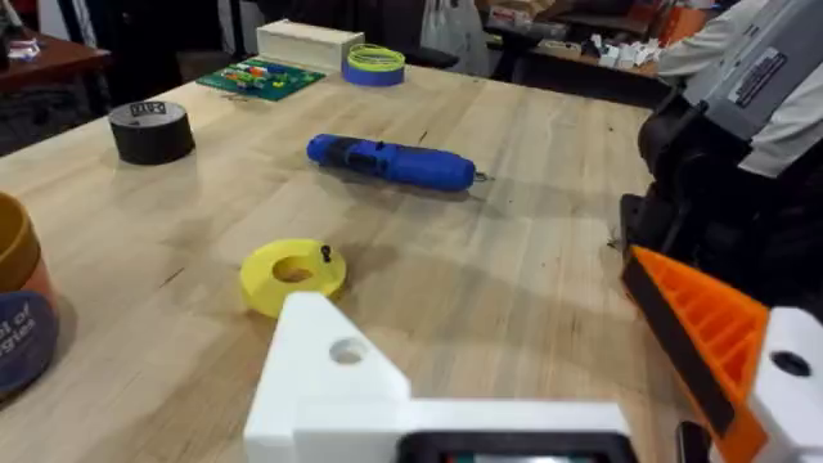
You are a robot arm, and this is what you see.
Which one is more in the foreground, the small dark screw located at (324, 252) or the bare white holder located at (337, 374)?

The bare white holder.

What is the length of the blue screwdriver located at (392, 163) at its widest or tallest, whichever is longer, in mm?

Approx. 211 millimetres.

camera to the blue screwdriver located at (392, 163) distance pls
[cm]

Approx. 55.2 centimetres.

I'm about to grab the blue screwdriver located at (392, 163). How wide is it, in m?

Approx. 0.044 metres.

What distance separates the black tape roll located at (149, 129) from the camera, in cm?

Approx. 54.4 centimetres.

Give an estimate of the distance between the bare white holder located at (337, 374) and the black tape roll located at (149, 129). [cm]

Approx. 53.0 centimetres.

